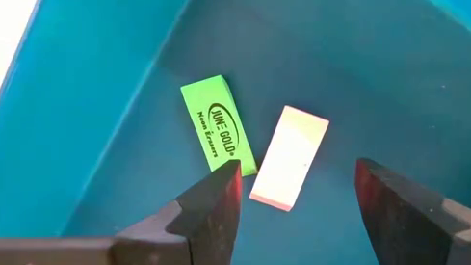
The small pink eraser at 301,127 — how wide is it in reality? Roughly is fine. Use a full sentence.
A grasp on the small pink eraser at 301,127 requires a jaw opening of about 2 cm.
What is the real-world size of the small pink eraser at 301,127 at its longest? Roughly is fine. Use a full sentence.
The physical length of the small pink eraser at 301,127 comes to roughly 5 cm.
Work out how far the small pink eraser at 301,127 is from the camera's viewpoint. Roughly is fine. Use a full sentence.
The distance from the camera to the small pink eraser at 301,127 comes out to 14 cm.
